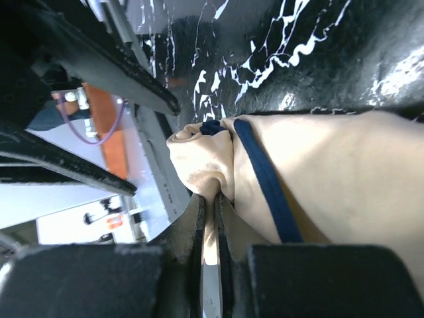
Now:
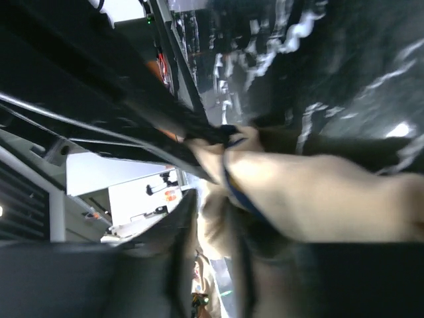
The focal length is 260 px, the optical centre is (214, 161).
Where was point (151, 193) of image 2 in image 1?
[89, 222]
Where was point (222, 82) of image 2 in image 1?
[203, 96]
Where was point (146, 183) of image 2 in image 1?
[83, 211]
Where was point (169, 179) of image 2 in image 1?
[110, 206]
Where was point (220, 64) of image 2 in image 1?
[203, 80]
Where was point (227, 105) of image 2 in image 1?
[209, 117]
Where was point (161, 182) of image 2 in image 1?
[102, 209]
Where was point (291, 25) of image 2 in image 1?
[292, 45]
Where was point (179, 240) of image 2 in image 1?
on the gripper
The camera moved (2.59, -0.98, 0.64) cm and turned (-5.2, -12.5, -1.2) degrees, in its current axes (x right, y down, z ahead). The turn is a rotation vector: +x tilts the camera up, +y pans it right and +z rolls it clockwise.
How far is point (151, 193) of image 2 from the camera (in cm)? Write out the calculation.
Same point in image 1: (89, 222)
Lens distortion: small
Corrected for the turn = (89, 222) rotated by (5.2, 12.5, 1.2) degrees = (154, 192)
Parallax in x = 154 - 151 = 3 px, too small to triangulate
Depth by eye: about 323.8 cm
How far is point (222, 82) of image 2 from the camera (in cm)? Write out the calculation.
Same point in image 1: (203, 96)
Lens distortion: small
Corrected for the turn = (203, 96) rotated by (5.2, 12.5, 1.2) degrees = (262, 69)
Parallax in x = 262 - 222 = 40 px
Pixels from centre = 262 - 214 = 48 px
Depth = (focal length * move right - pixels from centre * move ahead) / parallax = (260 * 2.59 - 48 * 0.64) / 40 = (673.4 - 30.72) / 40 = 642.68 / 40 = 16.1 cm
